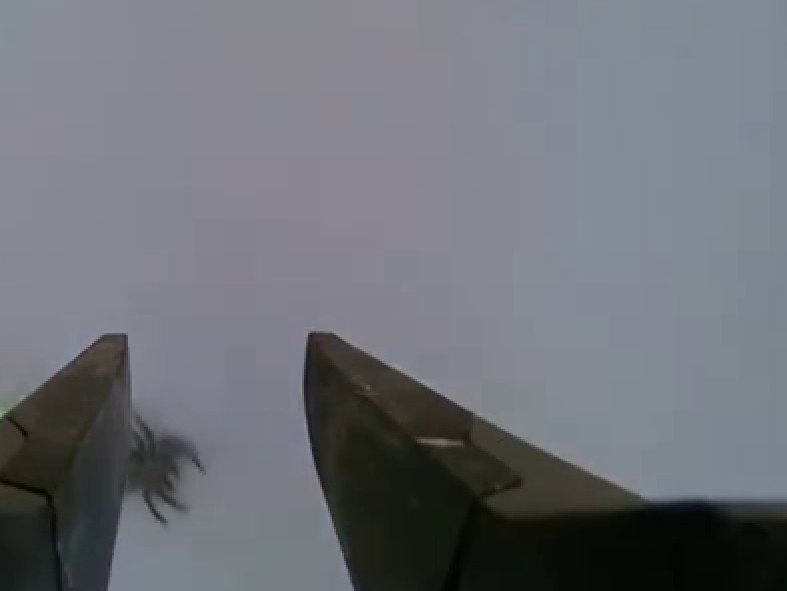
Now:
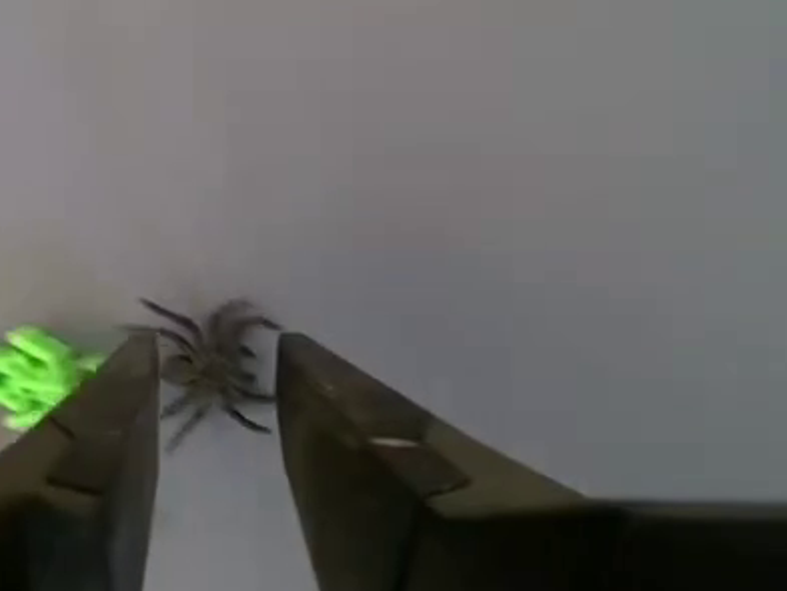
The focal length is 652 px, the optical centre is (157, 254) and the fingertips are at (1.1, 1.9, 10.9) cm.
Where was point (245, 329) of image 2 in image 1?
[178, 457]
